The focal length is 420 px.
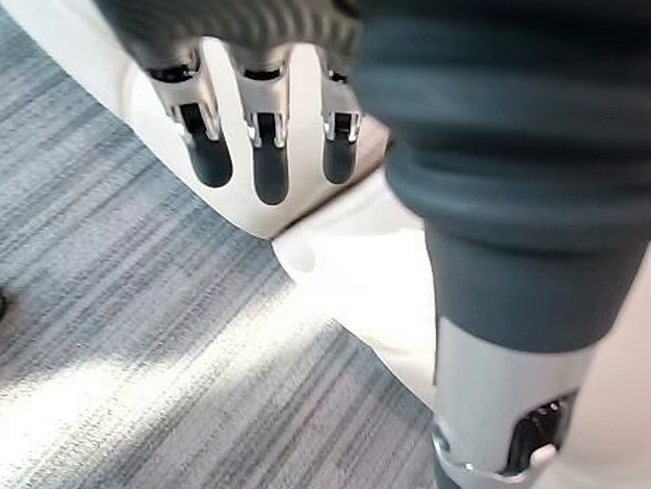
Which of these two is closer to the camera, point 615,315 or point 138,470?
point 615,315

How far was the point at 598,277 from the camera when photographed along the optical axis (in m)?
0.058

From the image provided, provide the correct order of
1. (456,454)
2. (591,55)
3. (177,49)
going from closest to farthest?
(591,55), (456,454), (177,49)

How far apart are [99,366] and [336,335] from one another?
0.333 m

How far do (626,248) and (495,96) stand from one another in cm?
2.8

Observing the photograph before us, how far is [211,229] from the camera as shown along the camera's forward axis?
2.091 feet

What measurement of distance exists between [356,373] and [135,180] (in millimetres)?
435

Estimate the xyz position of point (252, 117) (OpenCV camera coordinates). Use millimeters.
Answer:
(-27, -46, 160)

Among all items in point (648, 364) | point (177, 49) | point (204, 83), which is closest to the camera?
point (177, 49)

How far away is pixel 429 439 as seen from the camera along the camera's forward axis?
684 mm

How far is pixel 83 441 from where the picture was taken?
0.530m

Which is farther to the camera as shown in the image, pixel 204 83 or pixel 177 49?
pixel 204 83

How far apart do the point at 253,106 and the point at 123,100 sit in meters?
0.387

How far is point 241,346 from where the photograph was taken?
615mm

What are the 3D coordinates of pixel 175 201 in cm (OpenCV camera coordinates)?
(-21.8, -6.1, 62.9)

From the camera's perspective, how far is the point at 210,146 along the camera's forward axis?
6.30 inches

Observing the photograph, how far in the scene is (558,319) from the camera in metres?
0.061

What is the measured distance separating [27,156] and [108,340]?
265 millimetres

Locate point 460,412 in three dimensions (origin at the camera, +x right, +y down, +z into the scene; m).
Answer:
(0.024, 0.030, 0.075)

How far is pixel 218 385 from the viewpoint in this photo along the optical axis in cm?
59.4

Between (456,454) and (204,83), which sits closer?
(456,454)

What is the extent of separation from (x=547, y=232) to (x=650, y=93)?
0.063 ft

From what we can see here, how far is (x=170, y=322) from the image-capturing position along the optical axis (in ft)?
1.943
